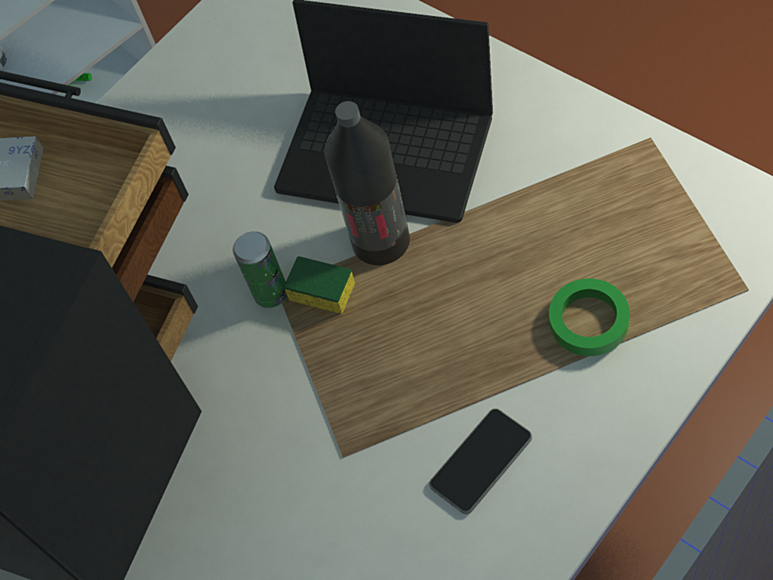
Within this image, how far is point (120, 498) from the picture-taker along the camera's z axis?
5.212ft

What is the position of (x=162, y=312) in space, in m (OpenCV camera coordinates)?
(-0.311, 0.031, 1.736)

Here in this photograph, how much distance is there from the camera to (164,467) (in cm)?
169.3

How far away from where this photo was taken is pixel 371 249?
1.81 m

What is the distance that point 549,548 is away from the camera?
1598 mm

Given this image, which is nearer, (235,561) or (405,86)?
(235,561)

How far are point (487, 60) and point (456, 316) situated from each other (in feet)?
1.27

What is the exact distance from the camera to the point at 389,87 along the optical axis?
195.6cm

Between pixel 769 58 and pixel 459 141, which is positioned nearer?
pixel 459 141

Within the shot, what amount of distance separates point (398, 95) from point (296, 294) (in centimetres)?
38.1

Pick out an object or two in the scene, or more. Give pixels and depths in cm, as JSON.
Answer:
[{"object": "laptop", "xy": [398, 94], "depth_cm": 196.2}]

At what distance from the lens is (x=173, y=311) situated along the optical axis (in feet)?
5.50

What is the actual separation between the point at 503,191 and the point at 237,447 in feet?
1.81

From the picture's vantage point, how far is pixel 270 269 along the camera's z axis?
1.75m

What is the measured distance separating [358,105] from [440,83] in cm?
14.6

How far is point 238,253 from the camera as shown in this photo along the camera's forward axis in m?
1.73

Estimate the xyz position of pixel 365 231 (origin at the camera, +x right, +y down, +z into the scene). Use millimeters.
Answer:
(-29, -83, 1766)
